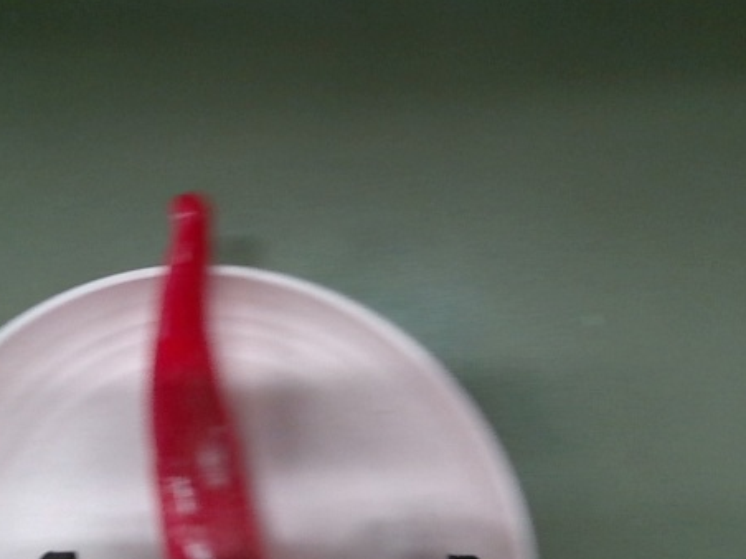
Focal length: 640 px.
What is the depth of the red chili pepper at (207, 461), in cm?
20.6
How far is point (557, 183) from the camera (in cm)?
22.4
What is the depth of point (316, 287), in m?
0.203
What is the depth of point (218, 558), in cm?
20.4
